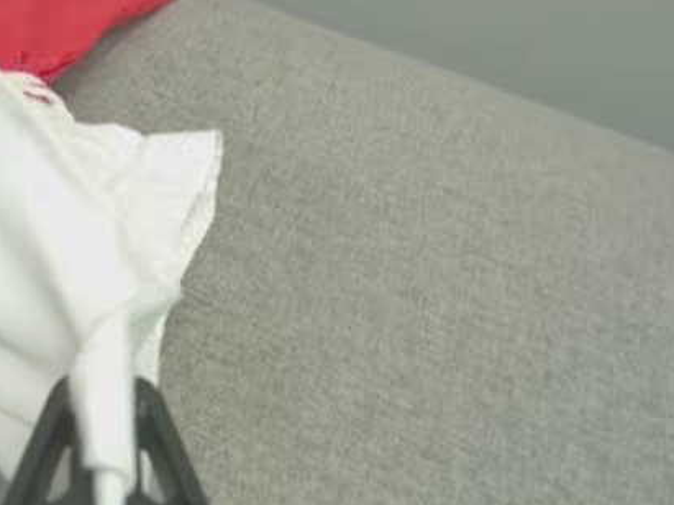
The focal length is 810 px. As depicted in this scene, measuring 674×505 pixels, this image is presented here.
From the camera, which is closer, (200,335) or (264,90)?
(200,335)

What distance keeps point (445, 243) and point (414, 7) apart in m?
0.297

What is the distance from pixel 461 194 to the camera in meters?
0.287

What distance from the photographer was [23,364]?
119 mm

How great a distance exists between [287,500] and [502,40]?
1.299ft

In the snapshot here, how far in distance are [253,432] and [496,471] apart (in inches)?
2.42

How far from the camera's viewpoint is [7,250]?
0.117 meters

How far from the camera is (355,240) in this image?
0.833 feet

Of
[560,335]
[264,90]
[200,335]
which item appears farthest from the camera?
[264,90]

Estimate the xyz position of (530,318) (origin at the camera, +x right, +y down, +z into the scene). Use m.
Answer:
(0.052, 0.020, 0.258)

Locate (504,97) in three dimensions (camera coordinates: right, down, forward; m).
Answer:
(0.060, -0.058, 0.349)

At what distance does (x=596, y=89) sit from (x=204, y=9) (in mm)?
290

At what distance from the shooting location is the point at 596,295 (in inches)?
10.83

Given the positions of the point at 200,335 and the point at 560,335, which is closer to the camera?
the point at 200,335

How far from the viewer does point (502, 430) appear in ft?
0.743

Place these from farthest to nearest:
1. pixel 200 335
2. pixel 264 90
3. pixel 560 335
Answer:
1. pixel 264 90
2. pixel 560 335
3. pixel 200 335

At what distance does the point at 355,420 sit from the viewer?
21.1 cm

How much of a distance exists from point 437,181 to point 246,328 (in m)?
0.098

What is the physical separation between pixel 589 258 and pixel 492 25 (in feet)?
0.892

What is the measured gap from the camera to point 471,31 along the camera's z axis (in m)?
0.530

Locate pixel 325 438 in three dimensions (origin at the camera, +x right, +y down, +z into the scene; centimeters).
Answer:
(-0.3, 4.6, 20.4)

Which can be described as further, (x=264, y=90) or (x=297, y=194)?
(x=264, y=90)

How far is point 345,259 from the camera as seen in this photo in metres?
0.247
